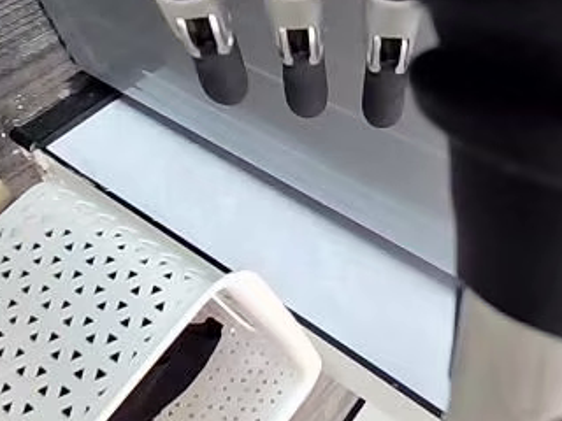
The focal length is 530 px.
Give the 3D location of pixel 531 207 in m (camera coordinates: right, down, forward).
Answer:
(0.028, 0.000, 0.055)

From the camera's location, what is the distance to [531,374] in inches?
2.68

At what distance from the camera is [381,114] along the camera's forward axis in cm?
16.7

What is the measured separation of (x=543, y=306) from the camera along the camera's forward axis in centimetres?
6.2

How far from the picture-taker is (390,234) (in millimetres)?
571

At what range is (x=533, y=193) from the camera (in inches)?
2.14

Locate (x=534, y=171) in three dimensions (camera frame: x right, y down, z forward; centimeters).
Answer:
(2.7, -0.4, 5.3)

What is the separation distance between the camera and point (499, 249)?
6.2 cm

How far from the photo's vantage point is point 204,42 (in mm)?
156

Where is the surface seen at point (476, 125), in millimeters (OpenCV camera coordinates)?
(21, -9, 55)

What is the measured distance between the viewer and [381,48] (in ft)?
0.473

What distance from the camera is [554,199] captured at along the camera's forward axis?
0.174 ft
